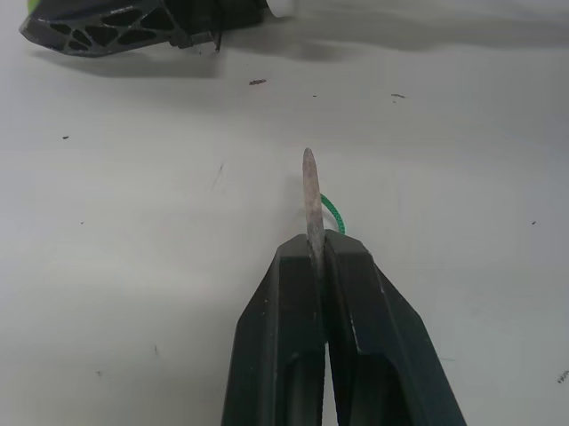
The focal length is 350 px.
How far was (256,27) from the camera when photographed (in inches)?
6.26

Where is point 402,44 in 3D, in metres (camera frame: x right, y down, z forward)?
(0.052, -0.075, 0.155)

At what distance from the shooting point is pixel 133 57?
14.8cm

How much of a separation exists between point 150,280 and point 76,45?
0.105 metres

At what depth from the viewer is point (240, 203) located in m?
0.117

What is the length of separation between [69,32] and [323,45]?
0.102m

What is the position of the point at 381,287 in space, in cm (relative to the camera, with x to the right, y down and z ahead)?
(1.9, 1.5, 6.9)

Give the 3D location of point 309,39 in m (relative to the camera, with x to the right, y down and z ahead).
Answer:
(0.011, -0.078, 0.156)

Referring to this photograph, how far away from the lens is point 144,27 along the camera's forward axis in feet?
0.440

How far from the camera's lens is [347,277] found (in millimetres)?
70

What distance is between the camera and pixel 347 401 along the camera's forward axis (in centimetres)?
6.4

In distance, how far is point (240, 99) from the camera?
5.53 inches

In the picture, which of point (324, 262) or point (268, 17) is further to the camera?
point (268, 17)

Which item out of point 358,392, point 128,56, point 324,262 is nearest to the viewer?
point 358,392

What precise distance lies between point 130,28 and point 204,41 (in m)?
0.030

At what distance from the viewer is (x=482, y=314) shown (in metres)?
0.098

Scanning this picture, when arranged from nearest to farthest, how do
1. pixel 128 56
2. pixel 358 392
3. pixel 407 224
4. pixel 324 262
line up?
pixel 358 392 < pixel 324 262 < pixel 407 224 < pixel 128 56

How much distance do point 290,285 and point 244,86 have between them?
0.329ft

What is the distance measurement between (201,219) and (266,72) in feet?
0.237

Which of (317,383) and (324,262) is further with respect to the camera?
(324,262)

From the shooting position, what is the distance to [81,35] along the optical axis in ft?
0.442

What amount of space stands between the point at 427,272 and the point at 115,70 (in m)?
0.143

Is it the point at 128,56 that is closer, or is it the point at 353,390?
the point at 353,390
